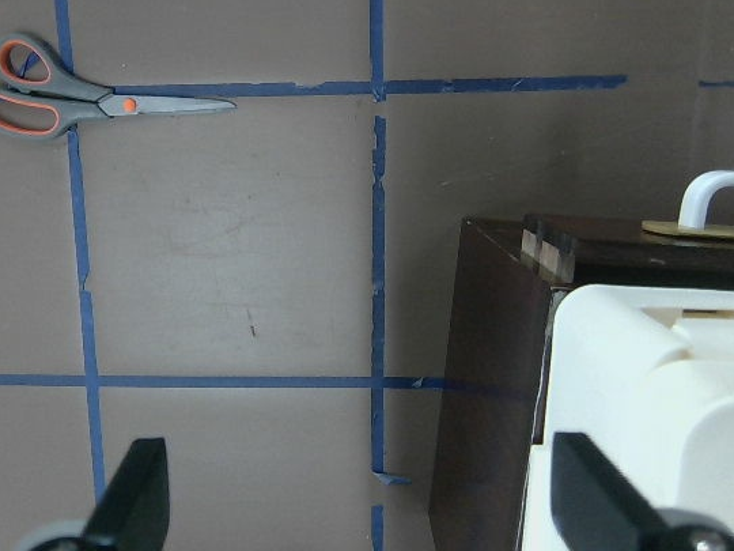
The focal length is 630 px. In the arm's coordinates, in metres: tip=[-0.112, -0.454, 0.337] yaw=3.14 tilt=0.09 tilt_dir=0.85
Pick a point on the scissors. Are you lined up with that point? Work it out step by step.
Scissors: pixel (48, 101)
Where the gripper would land: (346, 225)
Offset right in the picture ~ -0.231 m
Offset up in the picture ~ 0.099 m
Picture right, in the arm's axes = (cos(yaw), sin(yaw)) = (cos(3.14), sin(3.14)) = (-1.000, 0.002)
Picture up, in the arm's axes = (-sin(yaw), cos(yaw)) = (-0.002, -1.000)
Move = offset right * picture right + offset up * picture up = -0.231 * (-1.000, 0.002) + 0.099 * (-0.002, -1.000) = (0.231, -0.099) m
Goal = tip + move = (-0.112, -0.454) + (0.231, -0.099) = (0.119, -0.553) m
Distance to move = sqrt(0.231**2 + (-0.099)**2) = 0.251 m
Lined up (within 0.02 m)? 0.251 >= 0.02, so no
